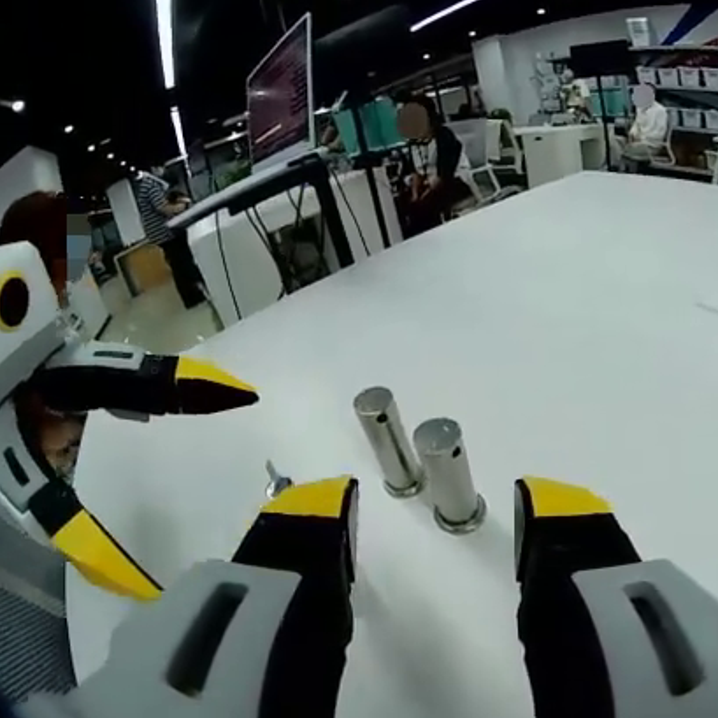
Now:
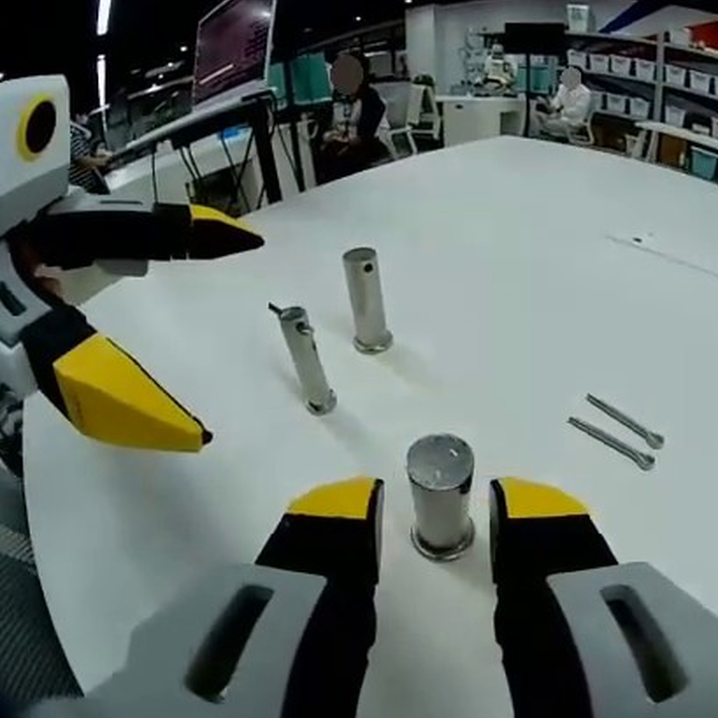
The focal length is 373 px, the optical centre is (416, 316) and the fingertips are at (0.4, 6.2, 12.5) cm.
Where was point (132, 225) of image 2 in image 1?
[122, 382]
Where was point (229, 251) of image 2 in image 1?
[224, 407]
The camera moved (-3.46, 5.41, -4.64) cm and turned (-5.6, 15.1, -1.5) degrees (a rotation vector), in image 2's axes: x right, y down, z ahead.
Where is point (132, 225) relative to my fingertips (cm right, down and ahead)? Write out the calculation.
Same point in image 1: (122, 382)
Lens distortion: too large to triangulate
Depth: about 14.6 cm
Right of the camera: about -14.6 cm
Down from the camera: about -4.7 cm
Offset = (right, down, depth) - fingertips = (-14.6, -4.7, 14.6) - (0.4, 6.2, 12.5) = (-15.0, -10.9, 2.1) cm
Between the fingers? no
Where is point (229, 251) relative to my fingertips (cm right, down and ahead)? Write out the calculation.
Same point in image 1: (224, 407)
Lens distortion: noticeable, but triangulation still works here
Without the rotation = (224, 407) rotated by (5.6, -15.1, 1.5) degrees = (80, 376)
Shift in x = 80 - 229 = -149 px
Pixels from centre = 80 - 416 = -336 px
Depth = (focal length * move right - pixels from centre * move ahead) / shift = (373 * (-3.46) - (-336) * (-4.64)) / (-149) = (-1290.58 - 1559.04) / (-149) = -2849.62 / (-149) = 19.1 cm
Right of the camera: about -10.7 cm
Down from the camera: about -3.7 cm
Offset = (right, down, depth) - fingertips = (-10.7, -3.7, 19.1) - (0.4, 6.2, 12.5) = (-11.1, -9.9, 6.6) cm
Between the fingers? no
